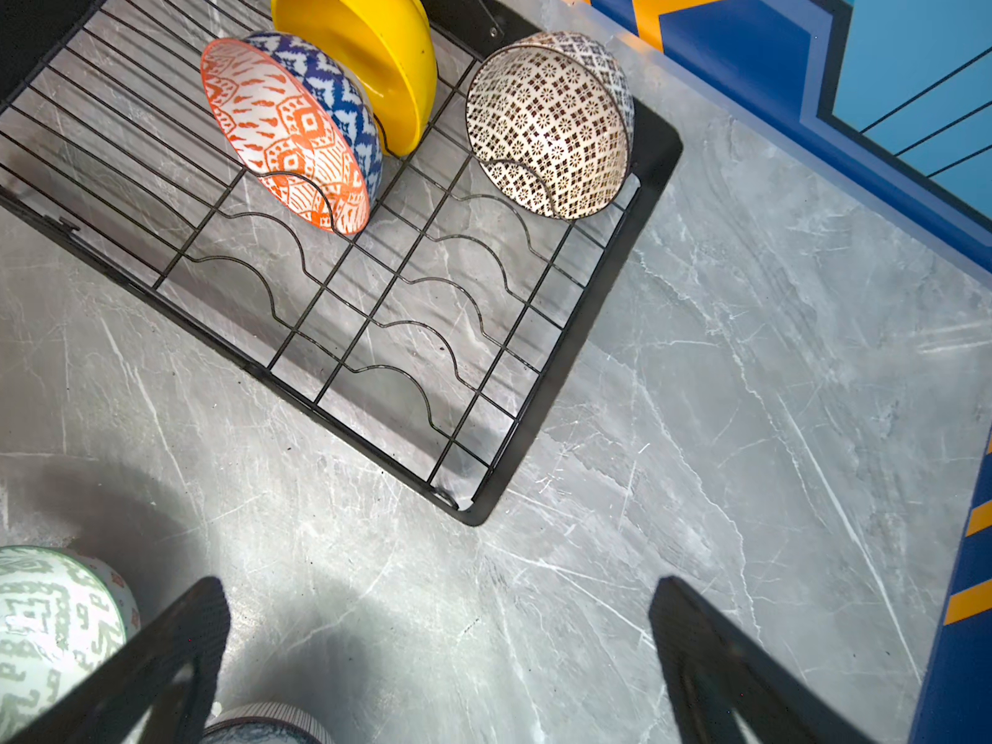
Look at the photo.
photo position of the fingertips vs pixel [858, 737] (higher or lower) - higher
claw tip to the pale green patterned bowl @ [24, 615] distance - 321 mm
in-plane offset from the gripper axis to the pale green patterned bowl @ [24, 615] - 258 mm left and 161 mm down
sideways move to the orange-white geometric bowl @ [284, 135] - 109 mm left
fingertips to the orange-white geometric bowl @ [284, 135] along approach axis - 268 mm
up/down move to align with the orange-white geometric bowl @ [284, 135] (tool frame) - 88 mm up
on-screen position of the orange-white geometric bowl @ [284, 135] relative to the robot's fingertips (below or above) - above
